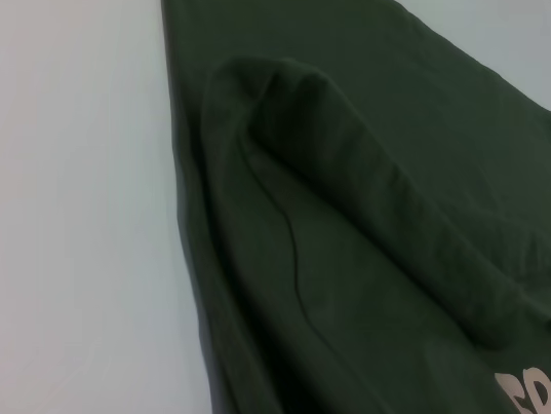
Question: Pixel (271,275) and the shirt seen at (382,269): distance, in inches?
Answer: roughly 3.2 inches

Question: distance camera the shirt seen at (382,269)
In inches, please.
Answer: roughly 11.8 inches

Question: does pixel (209,316) sit further than 20 inches away from the lens
Answer: no

Question: Tell which is farther away: pixel (168,379) or pixel (130,8).
Answer: pixel (130,8)

Question: How far from the camera would you say pixel (270,10) is, in inches?
Answer: roughly 14.5 inches

Question: Camera-to-pixel (185,225) range, in inches?
Answer: roughly 9.1 inches

Question: Give the depth of pixel (192,339) relative to the camera. In inches, please.
Answer: roughly 8.1 inches

